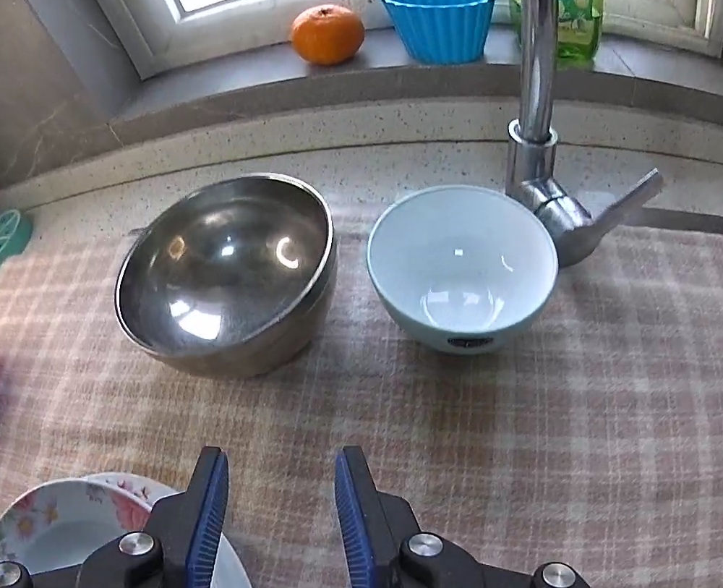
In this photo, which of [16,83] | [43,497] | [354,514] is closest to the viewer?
[354,514]

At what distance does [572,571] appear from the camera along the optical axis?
0.218ft

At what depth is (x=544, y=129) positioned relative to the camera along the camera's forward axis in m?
0.273

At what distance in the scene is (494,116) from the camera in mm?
422

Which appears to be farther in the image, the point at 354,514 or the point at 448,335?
the point at 448,335

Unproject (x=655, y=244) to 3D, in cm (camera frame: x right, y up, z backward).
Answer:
(24.4, 4.7, -30.8)

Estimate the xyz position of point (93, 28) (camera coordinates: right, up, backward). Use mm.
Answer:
(-309, 348, -411)

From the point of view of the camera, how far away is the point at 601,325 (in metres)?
0.275

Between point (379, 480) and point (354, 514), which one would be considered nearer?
point (354, 514)

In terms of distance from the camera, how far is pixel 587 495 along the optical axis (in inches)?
8.52

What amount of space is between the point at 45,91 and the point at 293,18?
31.4cm

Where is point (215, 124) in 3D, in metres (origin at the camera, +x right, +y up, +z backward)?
(-0.158, 0.198, -0.465)

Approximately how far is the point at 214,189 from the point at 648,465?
34.3 centimetres

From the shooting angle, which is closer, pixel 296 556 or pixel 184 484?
pixel 296 556

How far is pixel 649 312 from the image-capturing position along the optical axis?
0.274 metres

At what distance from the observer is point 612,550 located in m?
0.196

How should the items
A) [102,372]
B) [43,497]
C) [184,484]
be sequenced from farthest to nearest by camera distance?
[102,372], [184,484], [43,497]

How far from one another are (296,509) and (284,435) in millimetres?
47

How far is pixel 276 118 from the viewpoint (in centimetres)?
44.7

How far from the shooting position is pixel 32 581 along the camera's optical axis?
0.175 ft

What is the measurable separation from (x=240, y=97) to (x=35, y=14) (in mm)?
261

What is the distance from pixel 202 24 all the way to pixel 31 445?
1.689 ft

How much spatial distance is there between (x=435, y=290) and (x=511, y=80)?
0.266 meters
